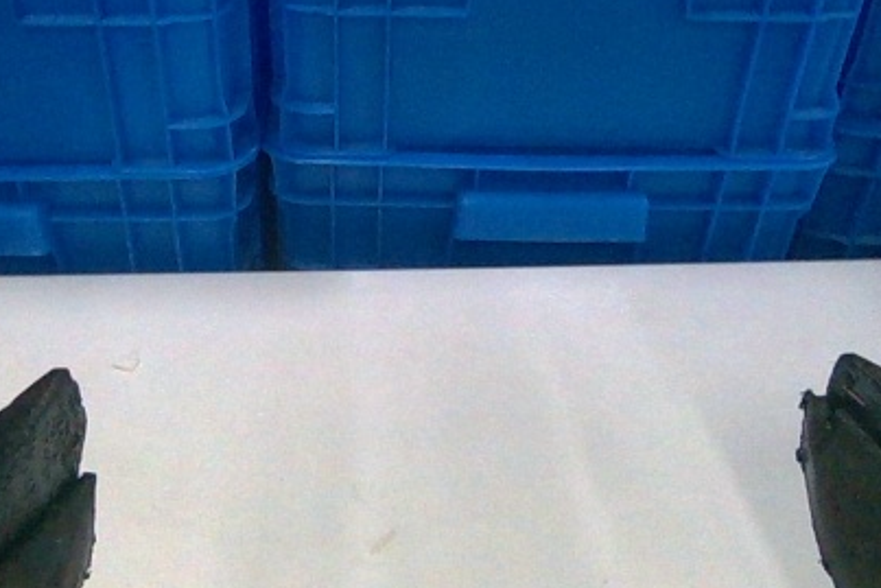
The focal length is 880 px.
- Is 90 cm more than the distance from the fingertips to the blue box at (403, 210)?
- Yep.
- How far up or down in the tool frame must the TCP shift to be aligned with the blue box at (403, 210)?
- Down 18.4 cm.
